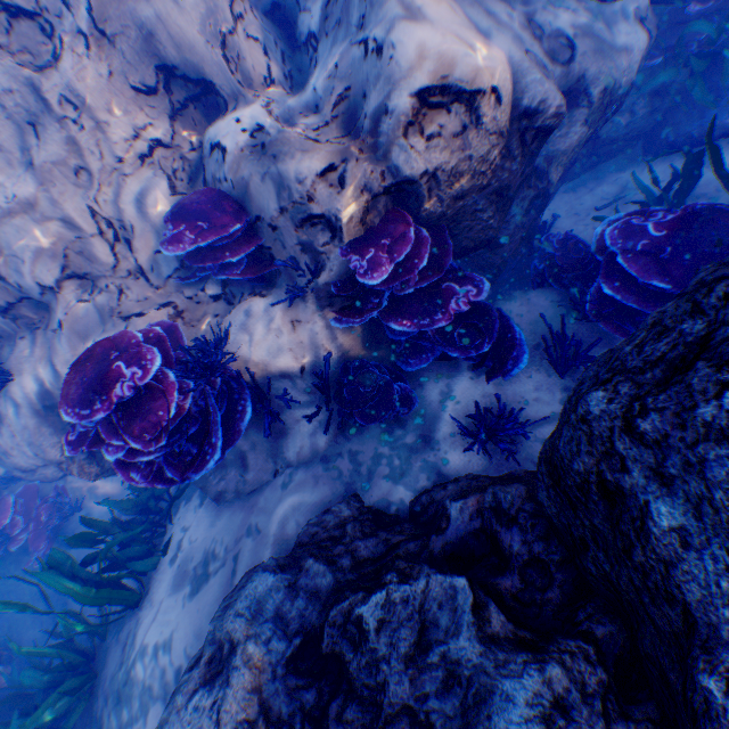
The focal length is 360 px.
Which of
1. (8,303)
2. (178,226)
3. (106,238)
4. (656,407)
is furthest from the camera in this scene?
(8,303)

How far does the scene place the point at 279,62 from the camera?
4.41m

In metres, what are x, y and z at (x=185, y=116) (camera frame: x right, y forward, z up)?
(-2.17, 4.41, 3.00)

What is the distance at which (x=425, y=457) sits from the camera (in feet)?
10.6

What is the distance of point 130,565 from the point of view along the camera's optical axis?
4.51 metres

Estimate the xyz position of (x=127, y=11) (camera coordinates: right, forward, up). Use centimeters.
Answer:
(-238, 365, 353)

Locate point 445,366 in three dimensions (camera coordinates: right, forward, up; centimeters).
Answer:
(89, 396, -2)

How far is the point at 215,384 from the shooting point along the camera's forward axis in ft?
11.0

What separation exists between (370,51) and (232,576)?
4857 mm

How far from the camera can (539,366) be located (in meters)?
3.77

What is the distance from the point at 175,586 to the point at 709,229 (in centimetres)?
605

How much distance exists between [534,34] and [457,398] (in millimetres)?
4093

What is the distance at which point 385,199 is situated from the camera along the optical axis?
134 inches

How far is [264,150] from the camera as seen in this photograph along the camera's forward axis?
3.48m

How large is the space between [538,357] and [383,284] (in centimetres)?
183

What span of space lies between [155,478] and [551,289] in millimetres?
4905

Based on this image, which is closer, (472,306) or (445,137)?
(445,137)

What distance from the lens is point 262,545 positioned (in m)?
3.26

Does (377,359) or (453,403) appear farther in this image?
(377,359)

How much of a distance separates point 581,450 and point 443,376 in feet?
6.87

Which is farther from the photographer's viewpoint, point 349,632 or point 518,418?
point 518,418

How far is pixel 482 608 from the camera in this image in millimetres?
2072

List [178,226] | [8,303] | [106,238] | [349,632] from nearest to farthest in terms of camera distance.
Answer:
[349,632] < [178,226] < [106,238] < [8,303]
